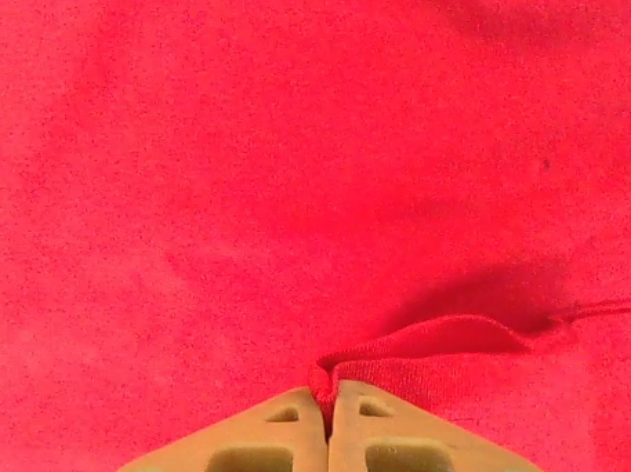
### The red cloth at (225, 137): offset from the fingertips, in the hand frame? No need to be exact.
25mm left, 33mm up and 49mm forward

